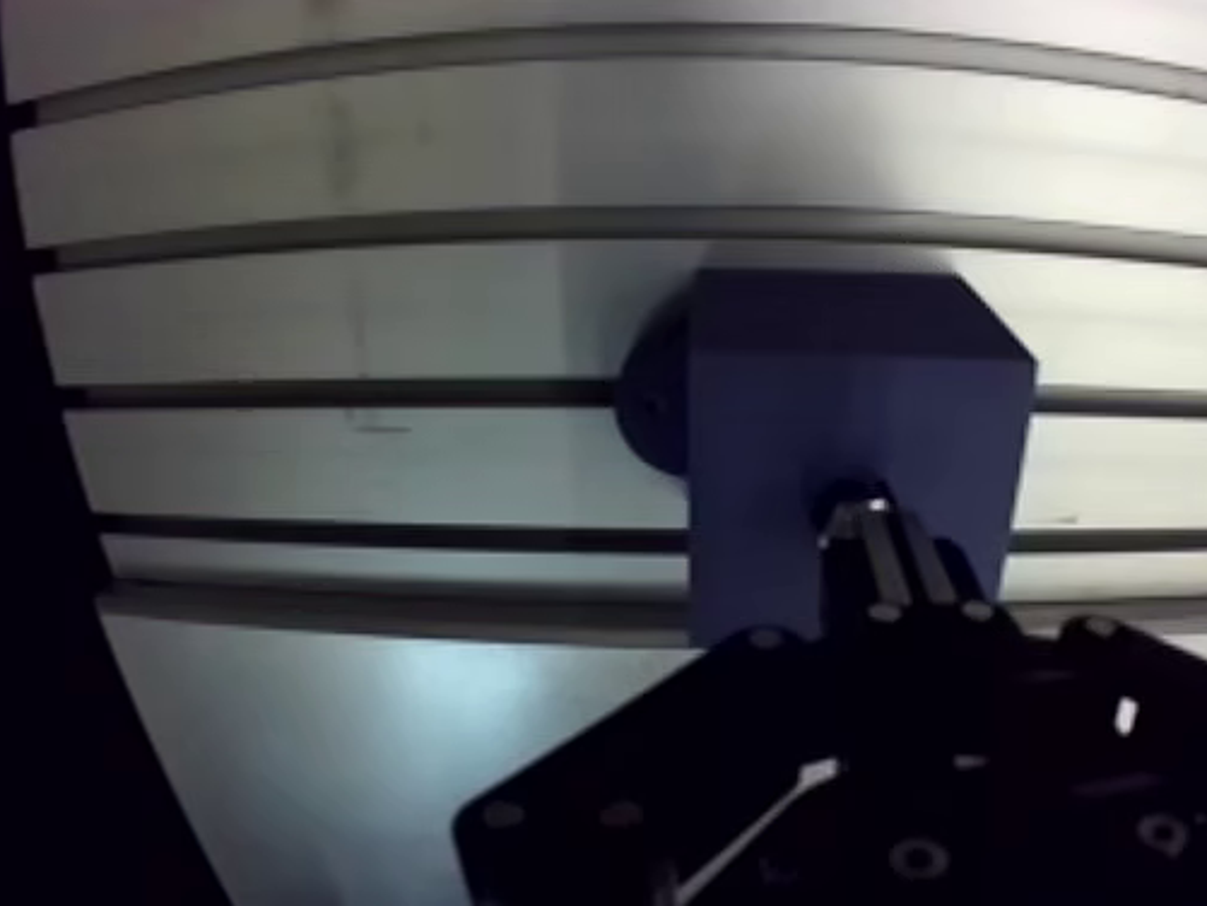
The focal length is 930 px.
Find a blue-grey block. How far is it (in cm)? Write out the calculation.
Pixel: (863, 369)
Edges: (690, 456), (1020, 456)
Apparent span = 1020 - 690 = 330 px
Actual span ≈ 7.3 cm
Distance from the camera = focal length * actual span / apparent span = 930 * 7.3 / 330 = 20.6 cm
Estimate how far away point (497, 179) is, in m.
0.239
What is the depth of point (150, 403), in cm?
27.0
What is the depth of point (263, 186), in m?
0.237
